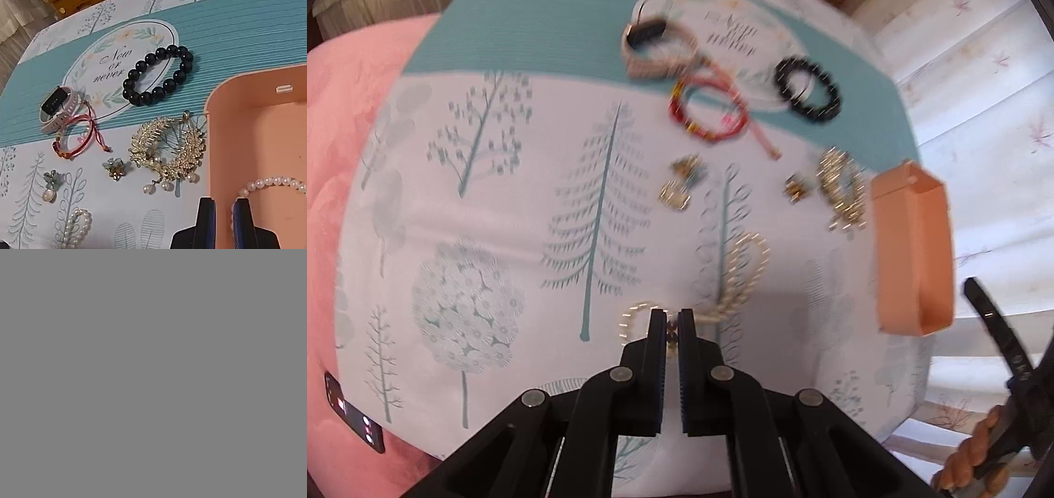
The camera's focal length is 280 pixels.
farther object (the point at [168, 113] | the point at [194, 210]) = point at [168, 113]
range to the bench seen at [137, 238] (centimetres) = 24
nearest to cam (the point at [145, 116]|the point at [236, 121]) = point at [236, 121]
